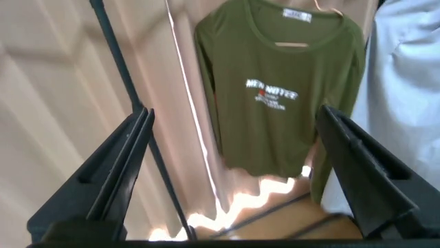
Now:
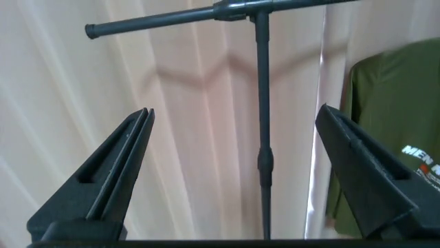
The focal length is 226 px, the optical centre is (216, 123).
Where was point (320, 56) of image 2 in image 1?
[169, 17]
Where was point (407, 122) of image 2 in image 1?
[241, 63]
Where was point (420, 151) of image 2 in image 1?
[255, 81]
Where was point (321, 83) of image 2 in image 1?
[178, 43]
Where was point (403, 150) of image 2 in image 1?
[247, 84]
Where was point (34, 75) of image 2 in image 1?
out of view
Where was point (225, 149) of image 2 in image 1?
[115, 119]
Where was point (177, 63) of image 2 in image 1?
[31, 41]
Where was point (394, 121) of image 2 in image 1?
[235, 64]
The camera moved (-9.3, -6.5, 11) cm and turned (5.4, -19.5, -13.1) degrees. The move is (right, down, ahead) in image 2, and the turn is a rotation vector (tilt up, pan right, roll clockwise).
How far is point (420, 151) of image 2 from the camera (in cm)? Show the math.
Match in image 1: (255, 81)
Lens distortion: too large to triangulate
Depth by eye ≈ 44.9 cm
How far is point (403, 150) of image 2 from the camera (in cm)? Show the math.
Match in image 1: (247, 84)
Lens distortion: too large to triangulate
Depth by eye ≈ 47.6 cm
